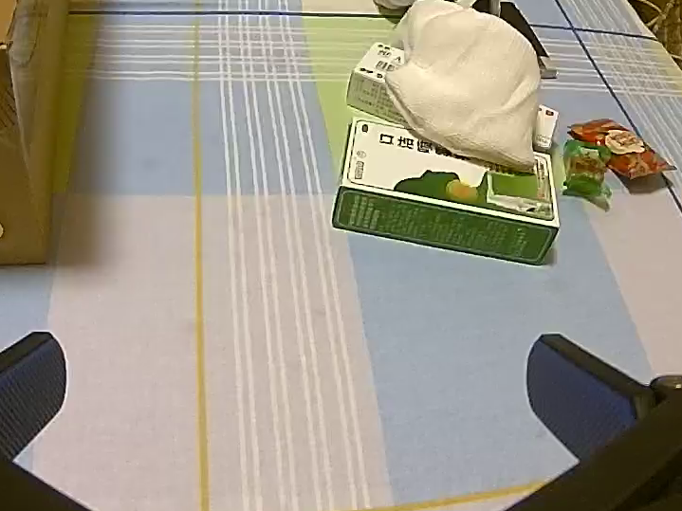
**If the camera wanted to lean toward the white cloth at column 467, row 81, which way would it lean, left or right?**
right

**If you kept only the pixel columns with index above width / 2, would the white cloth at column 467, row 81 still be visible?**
yes

